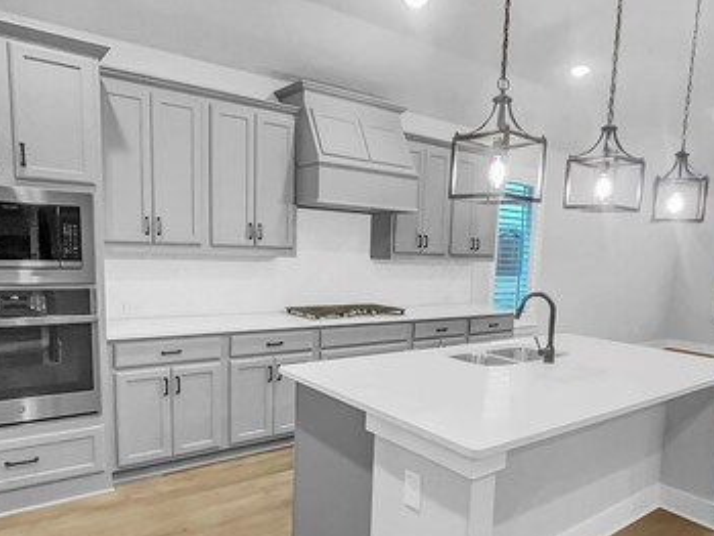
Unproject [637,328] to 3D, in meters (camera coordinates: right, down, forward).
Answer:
(4.09, 0.90, 7.78)

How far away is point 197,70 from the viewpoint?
3974mm

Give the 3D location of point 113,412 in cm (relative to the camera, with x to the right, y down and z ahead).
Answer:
(-135, 82, 306)

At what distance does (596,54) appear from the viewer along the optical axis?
14.6 ft

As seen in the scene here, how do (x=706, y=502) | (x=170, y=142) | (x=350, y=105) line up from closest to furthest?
(x=706, y=502), (x=170, y=142), (x=350, y=105)

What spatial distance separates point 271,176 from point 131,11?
1.23m

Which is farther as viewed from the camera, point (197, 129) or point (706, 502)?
point (197, 129)

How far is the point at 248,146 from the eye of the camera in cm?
384

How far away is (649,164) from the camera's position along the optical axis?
7.27 metres

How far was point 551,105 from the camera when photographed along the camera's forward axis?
5.45m

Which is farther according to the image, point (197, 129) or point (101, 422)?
point (197, 129)

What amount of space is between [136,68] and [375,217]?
208 cm

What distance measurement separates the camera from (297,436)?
238 centimetres

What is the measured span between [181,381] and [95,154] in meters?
1.32

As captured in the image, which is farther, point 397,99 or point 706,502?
point 397,99

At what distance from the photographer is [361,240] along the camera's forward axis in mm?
4784

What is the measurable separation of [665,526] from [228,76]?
3957mm

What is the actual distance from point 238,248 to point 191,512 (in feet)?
5.69

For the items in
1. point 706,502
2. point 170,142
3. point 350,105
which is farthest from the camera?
point 350,105

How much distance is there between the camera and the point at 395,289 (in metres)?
5.08

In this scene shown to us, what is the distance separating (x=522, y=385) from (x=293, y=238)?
2.33 meters

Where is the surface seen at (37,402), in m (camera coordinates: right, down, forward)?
(-1.63, 0.70, 2.85)

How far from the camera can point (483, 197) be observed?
2.31 meters
